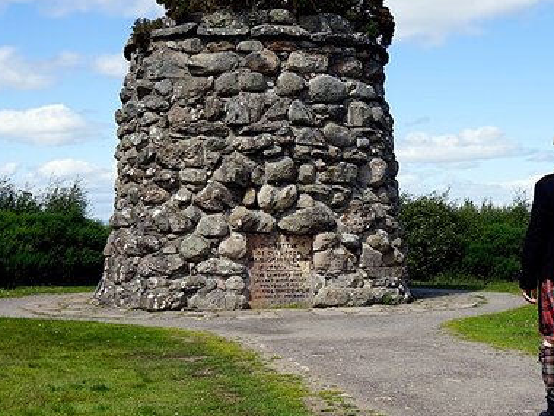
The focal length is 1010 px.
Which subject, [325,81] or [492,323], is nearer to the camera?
[492,323]

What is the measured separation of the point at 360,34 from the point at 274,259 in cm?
539

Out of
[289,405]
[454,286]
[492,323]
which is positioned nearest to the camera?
[289,405]

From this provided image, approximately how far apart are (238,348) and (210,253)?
22.5ft

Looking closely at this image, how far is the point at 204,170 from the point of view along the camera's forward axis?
70.3ft

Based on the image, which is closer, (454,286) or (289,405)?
(289,405)

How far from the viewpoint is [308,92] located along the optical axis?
2171 cm

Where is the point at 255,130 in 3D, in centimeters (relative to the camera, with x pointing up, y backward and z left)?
(163, -2133, 44)

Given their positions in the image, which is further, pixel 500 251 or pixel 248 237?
pixel 500 251

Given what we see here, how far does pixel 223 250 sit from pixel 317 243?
198 centimetres

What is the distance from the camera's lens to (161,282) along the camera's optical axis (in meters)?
21.2

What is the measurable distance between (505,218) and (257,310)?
1825cm

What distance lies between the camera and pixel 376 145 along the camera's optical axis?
22489 millimetres

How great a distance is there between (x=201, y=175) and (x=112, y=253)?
323cm

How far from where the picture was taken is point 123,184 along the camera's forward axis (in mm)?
23548

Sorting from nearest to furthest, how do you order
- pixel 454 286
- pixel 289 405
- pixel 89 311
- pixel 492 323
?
pixel 289 405 → pixel 492 323 → pixel 89 311 → pixel 454 286

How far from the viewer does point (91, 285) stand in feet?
100

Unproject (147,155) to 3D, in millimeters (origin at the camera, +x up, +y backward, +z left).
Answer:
(1143, -22117, 2801)

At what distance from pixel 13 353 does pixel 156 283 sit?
7.09 m

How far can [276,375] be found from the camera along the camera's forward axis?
455 inches

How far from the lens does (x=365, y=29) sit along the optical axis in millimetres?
22745

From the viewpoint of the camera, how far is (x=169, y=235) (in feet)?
70.1

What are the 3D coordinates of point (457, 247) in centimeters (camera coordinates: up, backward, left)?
(-128, -3275, -586)
